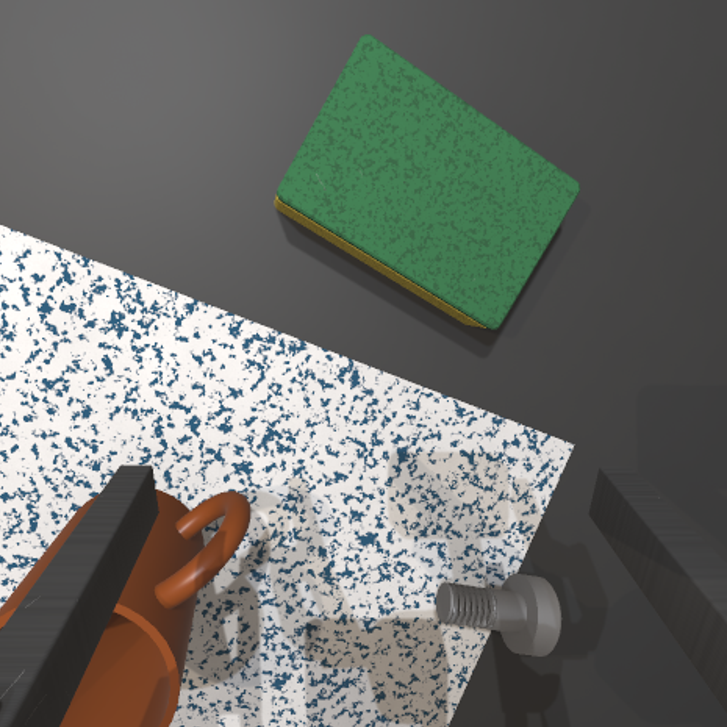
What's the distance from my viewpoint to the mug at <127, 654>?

about 238 mm

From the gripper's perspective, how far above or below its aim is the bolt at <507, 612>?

143 mm down

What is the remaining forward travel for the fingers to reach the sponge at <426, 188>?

about 139 mm

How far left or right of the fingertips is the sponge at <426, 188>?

30 mm to the right

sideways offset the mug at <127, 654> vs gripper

98 mm to the left

